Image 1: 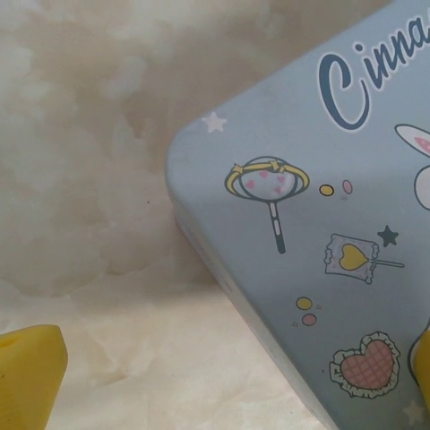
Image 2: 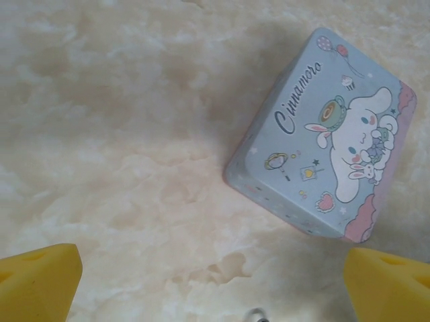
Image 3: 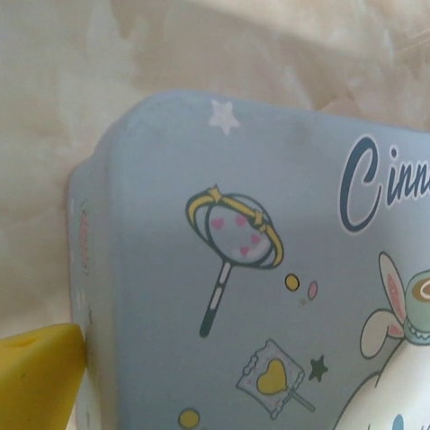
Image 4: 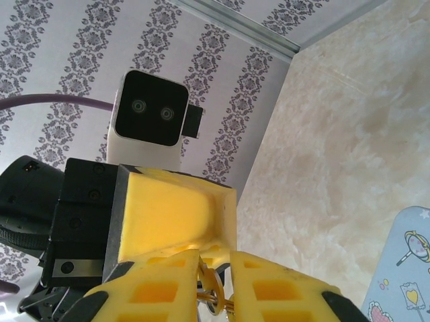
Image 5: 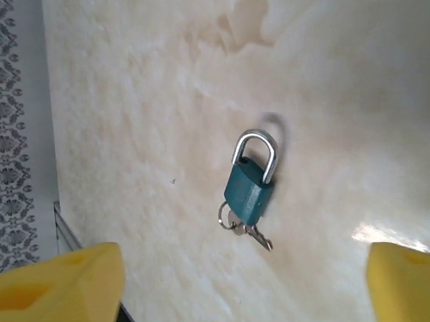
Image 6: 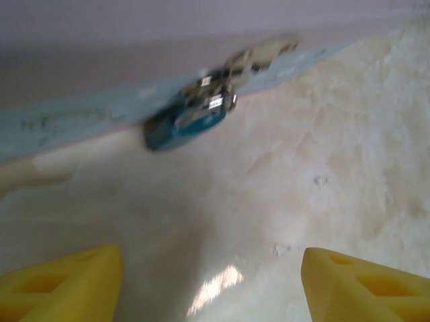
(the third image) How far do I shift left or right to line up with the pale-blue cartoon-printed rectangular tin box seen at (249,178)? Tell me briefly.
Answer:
Around 0.3 centimetres left.
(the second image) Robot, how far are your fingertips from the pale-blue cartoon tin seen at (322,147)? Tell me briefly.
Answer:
Estimated at 17.2 centimetres.
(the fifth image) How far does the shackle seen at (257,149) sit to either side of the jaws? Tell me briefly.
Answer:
Roughly 0.7 centimetres right for the shackle seen at (257,149).
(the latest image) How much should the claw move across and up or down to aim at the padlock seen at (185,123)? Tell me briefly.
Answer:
Just 0.9 centimetres left and 4.6 centimetres up.
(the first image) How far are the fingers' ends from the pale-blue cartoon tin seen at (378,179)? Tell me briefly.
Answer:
I'd put it at 5.9 centimetres.
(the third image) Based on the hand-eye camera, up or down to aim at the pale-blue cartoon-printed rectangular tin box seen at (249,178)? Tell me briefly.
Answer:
Head up to aim at the pale-blue cartoon-printed rectangular tin box seen at (249,178).
